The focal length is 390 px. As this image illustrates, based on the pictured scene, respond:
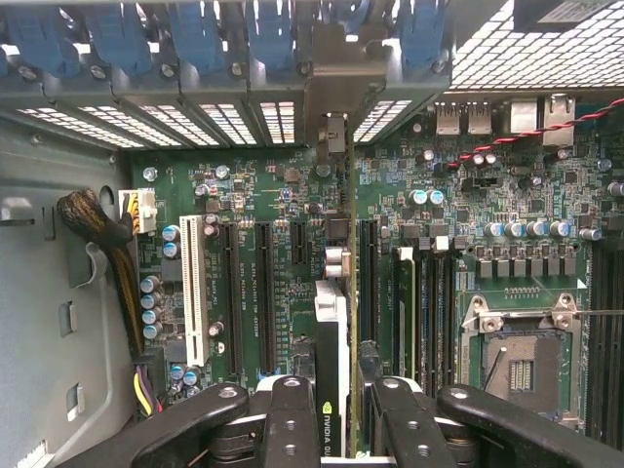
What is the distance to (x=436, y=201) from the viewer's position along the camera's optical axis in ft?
0.73

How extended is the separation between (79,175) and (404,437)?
18.0cm

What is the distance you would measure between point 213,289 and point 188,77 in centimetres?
13.9

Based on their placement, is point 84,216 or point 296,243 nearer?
point 84,216

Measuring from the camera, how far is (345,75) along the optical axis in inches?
4.48

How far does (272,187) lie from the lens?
22.5 cm

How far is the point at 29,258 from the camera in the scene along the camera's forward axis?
14.6 cm

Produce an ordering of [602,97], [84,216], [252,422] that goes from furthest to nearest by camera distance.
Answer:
[602,97]
[84,216]
[252,422]

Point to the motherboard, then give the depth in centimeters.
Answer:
(284,205), 22.5 centimeters

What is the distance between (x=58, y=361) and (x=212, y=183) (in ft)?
0.38

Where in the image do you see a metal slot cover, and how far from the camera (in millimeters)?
[336, 97], 126 millimeters

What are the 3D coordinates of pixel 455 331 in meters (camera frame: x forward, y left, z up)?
(0.233, -0.088, -0.056)

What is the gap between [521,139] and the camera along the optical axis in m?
0.21

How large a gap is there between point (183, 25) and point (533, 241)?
22.3 cm

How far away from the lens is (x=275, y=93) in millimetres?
119

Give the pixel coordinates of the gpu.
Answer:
(331, 336)

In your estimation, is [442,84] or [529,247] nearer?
[442,84]

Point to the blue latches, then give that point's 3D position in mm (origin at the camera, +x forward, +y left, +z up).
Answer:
(196, 40), at (100, 30, 52)

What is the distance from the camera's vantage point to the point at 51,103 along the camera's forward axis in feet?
0.39

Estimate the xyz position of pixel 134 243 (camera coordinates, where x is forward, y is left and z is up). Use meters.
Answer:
(0.220, 0.102, -0.003)

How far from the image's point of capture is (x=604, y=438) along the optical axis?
24.0cm
